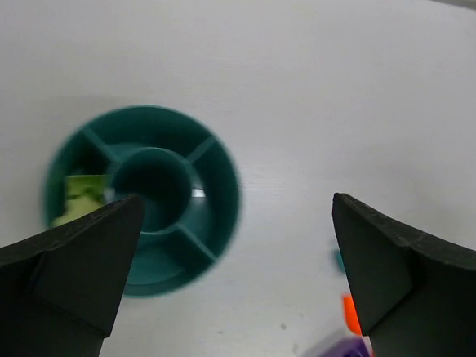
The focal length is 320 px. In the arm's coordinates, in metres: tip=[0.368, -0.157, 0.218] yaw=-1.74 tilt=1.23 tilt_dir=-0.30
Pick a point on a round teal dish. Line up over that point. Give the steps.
Round teal dish: at (156, 153)
Spot straight below the gripper: (191, 229)
Gap right in the image ≈ -0.032 m
Gap up in the image ≈ 0.053 m
Image right, in the arm's axes = (cos(yaw), sin(yaw)) = (cos(-1.74), sin(-1.74)) = (-0.168, -0.986)
Image up, in the arm's axes = (-sin(yaw), cos(yaw)) = (0.986, -0.168)
Move = gap right * image right + gap up * image up = -0.032 * (-0.168, -0.986) + 0.053 * (0.986, -0.168) = (0.058, 0.023) m
Goal = tip + move = (0.368, -0.157) + (0.058, 0.023) = (0.426, -0.134) m
Length of the move = sqrt(0.058^2 + 0.023^2) = 0.062 m
Lined up before the move (within 0.02 m)? 0.062 >= 0.02, so no
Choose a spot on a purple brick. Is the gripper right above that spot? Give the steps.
Purple brick: at (357, 345)
Spot straight below the gripper: (191, 229)
Gap right in the image ≈ 0.202 m
Gap up in the image ≈ -0.112 m
Image right, in the arm's axes = (cos(yaw), sin(yaw)) = (cos(-1.74), sin(-1.74)) = (-0.168, -0.986)
Image up, in the arm's axes = (-sin(yaw), cos(yaw)) = (0.986, -0.168)
Move = gap right * image right + gap up * image up = 0.202 * (-0.168, -0.986) + (-0.112) * (0.986, -0.168) = (-0.144, -0.180) m
Goal = tip + move = (0.368, -0.157) + (-0.144, -0.180) = (0.224, -0.337) m
Length of the move = sqrt((-0.144)^2 + (-0.180)^2) = 0.231 m
Lined up (within 0.02 m)? 0.231 >= 0.02, so no
